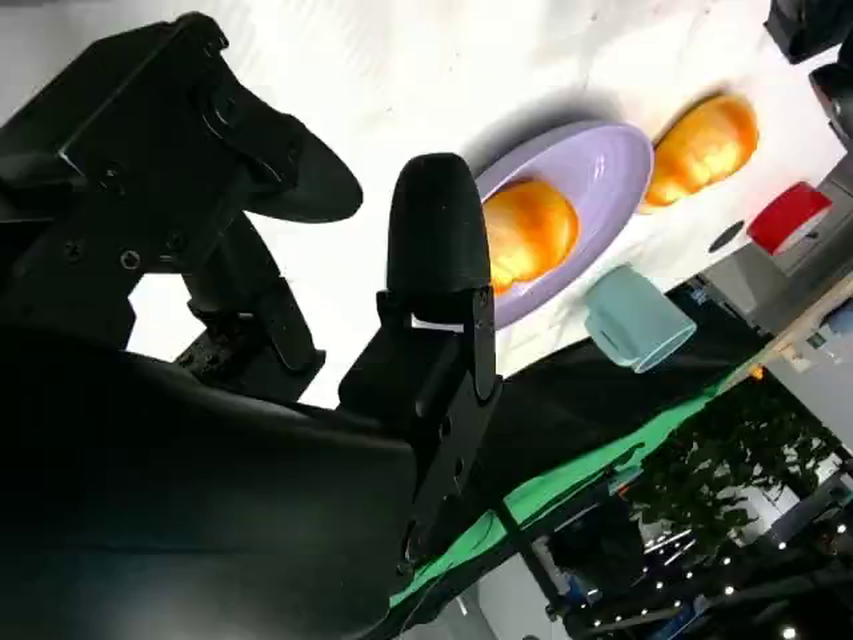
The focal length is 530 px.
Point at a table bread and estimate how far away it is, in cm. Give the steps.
Pixel: (705, 146)
Endpoints: (676, 118), (709, 186)
Size in the image = √((709 - 676)² + (186 - 118)²) = 76 px
Actual size ≈ 5.6 cm
Distance from the camera = focal length × actual size / size in the image = 530 × 5.6 / 76 = 39.1 cm
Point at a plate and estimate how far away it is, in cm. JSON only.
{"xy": [616, 166], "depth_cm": 35.6}
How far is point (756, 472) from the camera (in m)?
3.756
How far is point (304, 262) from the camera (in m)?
0.278
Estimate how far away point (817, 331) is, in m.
2.183
